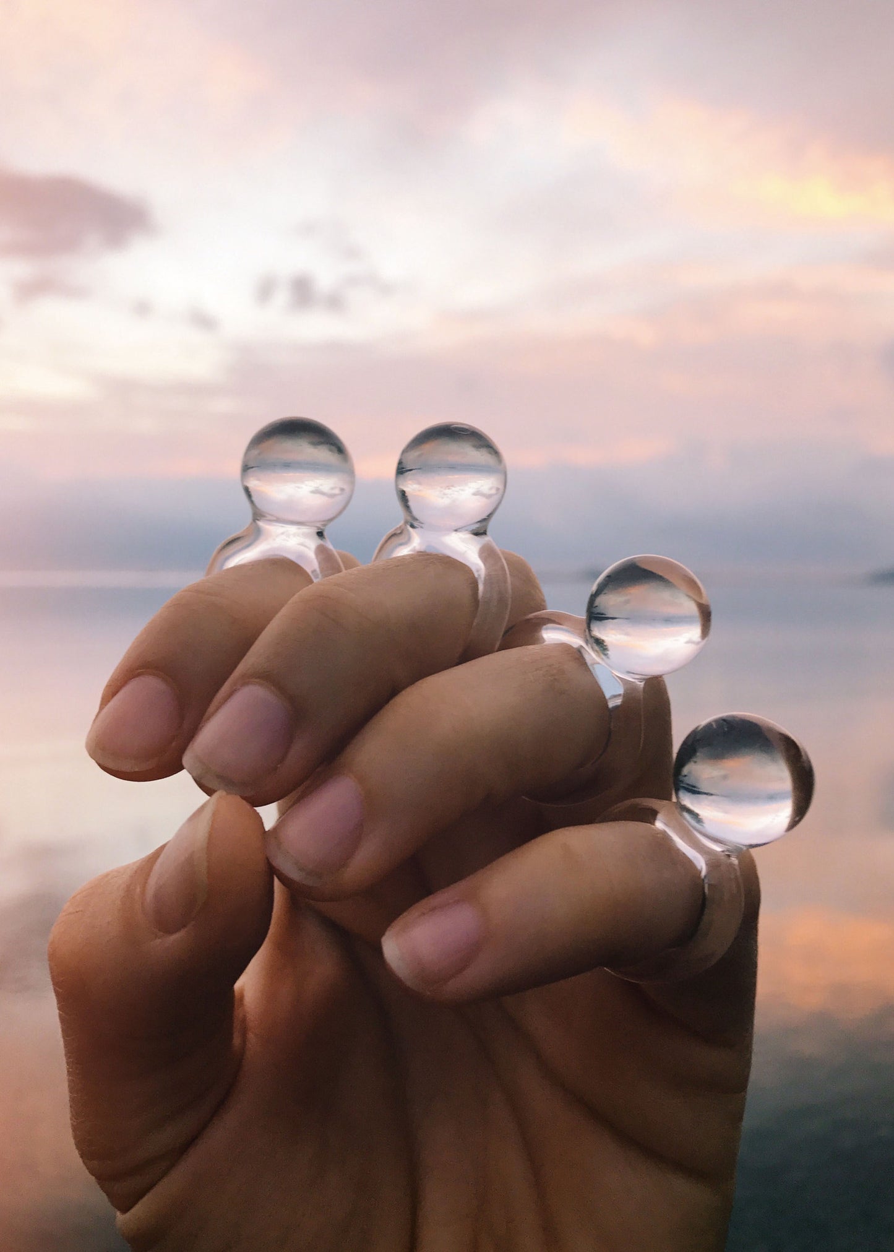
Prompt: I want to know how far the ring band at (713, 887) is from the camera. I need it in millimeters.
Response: It's about 122 millimeters away.

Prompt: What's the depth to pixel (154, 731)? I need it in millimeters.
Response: I'd estimate 109 millimeters.

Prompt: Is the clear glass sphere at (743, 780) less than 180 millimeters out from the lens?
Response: Yes

